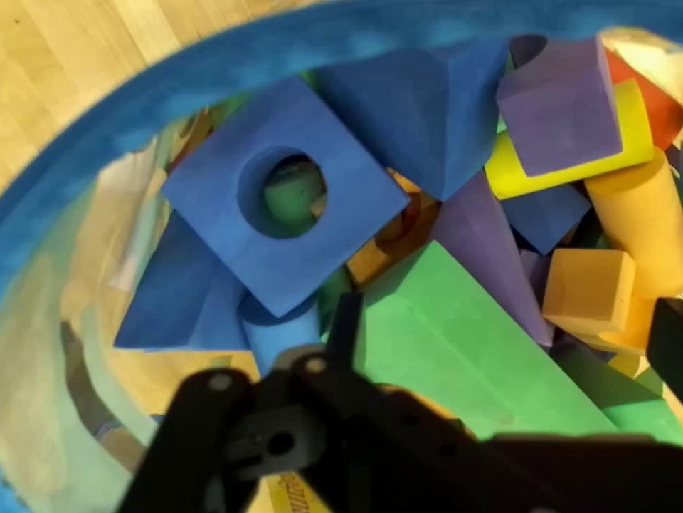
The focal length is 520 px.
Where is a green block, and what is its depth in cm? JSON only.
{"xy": [446, 348], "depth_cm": 21.8}
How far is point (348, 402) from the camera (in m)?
0.10
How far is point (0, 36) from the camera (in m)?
0.34
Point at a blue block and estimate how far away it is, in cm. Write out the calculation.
Position in the image: (282, 125)
Opposite edges: (220, 126), (345, 260)
Apparent size = √((345 - 220)² + (260 - 126)²) = 183 px
True size ≈ 7.8 cm
Distance = focal length · true size / apparent size = 520 · 7.8 / 183 = 22.2 cm
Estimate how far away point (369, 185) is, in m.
0.22
